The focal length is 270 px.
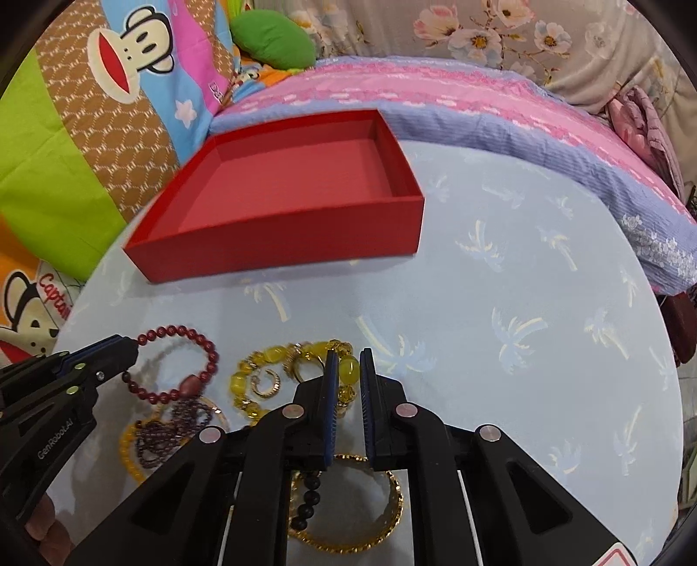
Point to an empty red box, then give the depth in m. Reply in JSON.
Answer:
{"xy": [282, 183], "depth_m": 0.279}

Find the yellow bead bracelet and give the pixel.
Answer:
(248, 379)

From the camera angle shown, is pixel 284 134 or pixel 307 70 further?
pixel 307 70

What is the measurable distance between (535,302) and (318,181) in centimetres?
23.8

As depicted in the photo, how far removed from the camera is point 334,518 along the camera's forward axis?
0.331 ft

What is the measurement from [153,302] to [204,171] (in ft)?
0.665

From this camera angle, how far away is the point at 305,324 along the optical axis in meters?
0.170

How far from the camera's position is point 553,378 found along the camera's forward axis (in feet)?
0.424

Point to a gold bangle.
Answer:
[384, 523]

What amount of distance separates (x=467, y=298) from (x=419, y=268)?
41 mm

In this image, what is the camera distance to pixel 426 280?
0.599 feet

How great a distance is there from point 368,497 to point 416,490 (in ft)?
0.276

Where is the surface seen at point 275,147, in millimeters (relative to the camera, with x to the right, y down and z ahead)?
(-106, -208, 335)

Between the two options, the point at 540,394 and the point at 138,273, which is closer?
the point at 540,394

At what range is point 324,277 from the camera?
0.191 meters

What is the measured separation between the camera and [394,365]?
149 mm

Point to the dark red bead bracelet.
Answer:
(191, 348)

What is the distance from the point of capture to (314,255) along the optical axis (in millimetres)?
192

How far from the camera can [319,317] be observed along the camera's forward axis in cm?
17.2

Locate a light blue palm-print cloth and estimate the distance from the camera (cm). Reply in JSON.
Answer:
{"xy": [523, 305], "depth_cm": 16.3}

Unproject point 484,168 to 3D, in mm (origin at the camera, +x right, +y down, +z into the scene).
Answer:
(165, -152, 275)

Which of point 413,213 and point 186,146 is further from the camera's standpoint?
point 186,146
